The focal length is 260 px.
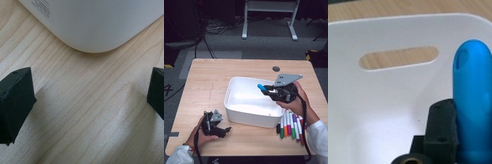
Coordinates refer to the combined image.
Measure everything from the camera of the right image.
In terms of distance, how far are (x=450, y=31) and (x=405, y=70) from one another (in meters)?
0.065

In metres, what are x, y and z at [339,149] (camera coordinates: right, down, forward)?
(-0.075, 0.073, 0.288)

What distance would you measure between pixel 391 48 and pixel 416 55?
166 mm

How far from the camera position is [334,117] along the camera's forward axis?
284 mm

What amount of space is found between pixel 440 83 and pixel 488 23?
0.098 meters

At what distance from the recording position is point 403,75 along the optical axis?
11.48 inches

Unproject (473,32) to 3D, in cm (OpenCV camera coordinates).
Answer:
(6.5, -5.0, 25.9)

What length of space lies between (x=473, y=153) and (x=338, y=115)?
22.6 centimetres

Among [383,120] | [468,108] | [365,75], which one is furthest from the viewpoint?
[383,120]

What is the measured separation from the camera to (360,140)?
31.0cm

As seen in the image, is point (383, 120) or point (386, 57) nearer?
point (383, 120)

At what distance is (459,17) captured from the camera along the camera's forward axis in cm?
24.8

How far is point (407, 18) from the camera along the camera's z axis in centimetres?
23.8

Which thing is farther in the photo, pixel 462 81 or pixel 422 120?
pixel 422 120

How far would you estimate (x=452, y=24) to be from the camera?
0.830 ft

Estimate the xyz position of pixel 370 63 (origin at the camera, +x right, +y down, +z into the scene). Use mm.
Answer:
(-57, -27, 404)

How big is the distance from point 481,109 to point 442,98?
23.5 cm

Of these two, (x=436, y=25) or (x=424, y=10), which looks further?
(x=424, y=10)

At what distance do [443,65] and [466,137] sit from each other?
210 millimetres

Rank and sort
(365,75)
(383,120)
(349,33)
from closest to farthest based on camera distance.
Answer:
(349,33)
(365,75)
(383,120)

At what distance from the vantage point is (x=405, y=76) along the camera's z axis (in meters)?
0.294

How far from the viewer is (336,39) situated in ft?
0.767

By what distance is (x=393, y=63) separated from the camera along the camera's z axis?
408 mm
